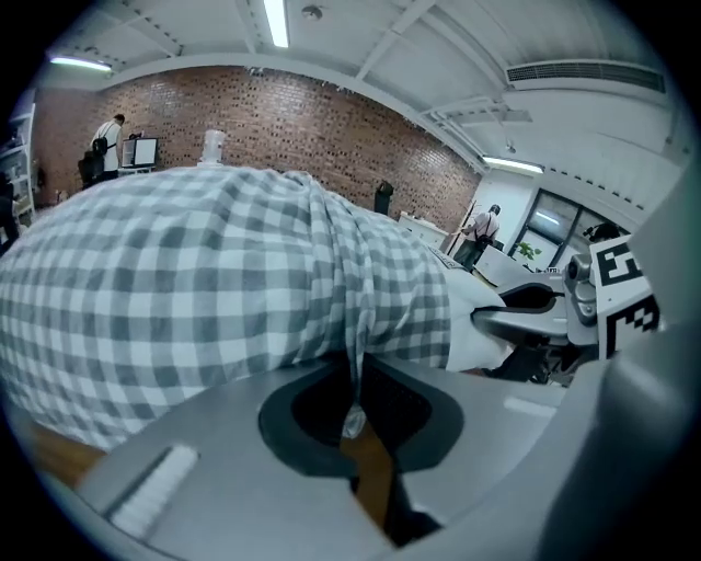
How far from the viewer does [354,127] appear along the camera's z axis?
222.6cm

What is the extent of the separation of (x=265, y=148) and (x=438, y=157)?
338.1 cm

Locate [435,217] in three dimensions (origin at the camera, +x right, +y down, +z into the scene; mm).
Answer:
(1958, -1490, 3763)

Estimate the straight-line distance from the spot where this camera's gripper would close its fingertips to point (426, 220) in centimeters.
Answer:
425.4

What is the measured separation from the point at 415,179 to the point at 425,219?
1.014m

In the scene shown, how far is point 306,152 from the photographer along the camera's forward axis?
7.387ft

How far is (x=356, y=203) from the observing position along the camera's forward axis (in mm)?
2989

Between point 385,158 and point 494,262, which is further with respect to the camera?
point 385,158

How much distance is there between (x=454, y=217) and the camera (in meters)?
3.950

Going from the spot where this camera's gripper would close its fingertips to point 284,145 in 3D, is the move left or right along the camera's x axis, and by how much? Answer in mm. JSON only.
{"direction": "left", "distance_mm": 1130}

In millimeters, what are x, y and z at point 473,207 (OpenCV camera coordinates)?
(3236, -1931, 3830)

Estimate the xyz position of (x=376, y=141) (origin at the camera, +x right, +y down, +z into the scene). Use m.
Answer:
(0.357, -2.410, 2.460)

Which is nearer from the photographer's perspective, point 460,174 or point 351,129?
point 351,129

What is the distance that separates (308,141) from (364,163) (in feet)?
3.360

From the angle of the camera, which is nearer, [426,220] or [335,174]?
[335,174]

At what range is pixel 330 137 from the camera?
2222 millimetres

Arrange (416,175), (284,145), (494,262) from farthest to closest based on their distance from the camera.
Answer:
(416,175)
(284,145)
(494,262)

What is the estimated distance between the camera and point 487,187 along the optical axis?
135.61 inches

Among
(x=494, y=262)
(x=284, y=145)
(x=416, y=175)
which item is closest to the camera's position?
(x=494, y=262)

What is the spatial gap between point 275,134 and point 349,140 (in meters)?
1.208

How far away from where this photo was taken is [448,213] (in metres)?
3.824

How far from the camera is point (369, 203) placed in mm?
3072

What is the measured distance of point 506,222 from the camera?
10.374ft

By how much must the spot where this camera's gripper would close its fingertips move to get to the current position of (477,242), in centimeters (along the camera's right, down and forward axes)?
(230.0, -72.2, 263.2)

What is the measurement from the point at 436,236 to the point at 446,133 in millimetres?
2329

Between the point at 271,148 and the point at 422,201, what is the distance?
313.7 centimetres
